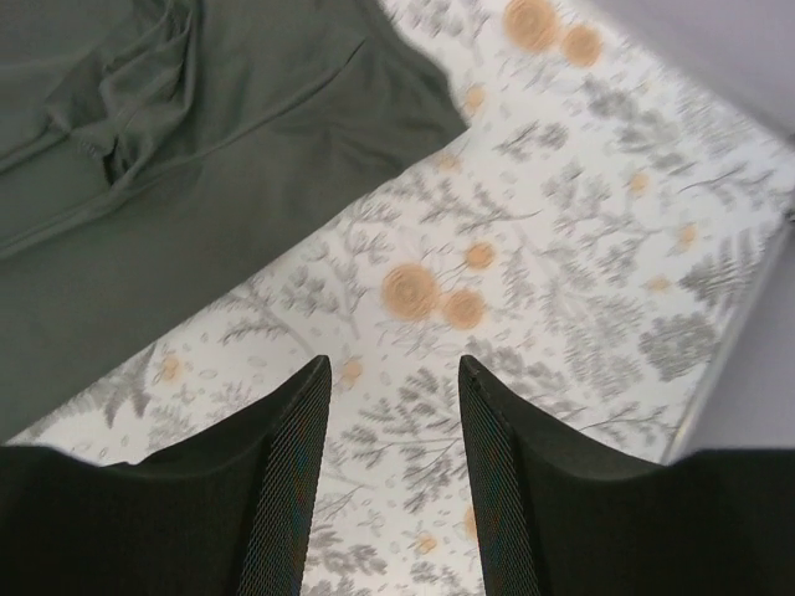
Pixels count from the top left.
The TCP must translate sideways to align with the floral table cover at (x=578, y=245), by 132 mm right.
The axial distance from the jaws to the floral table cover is 180 mm.
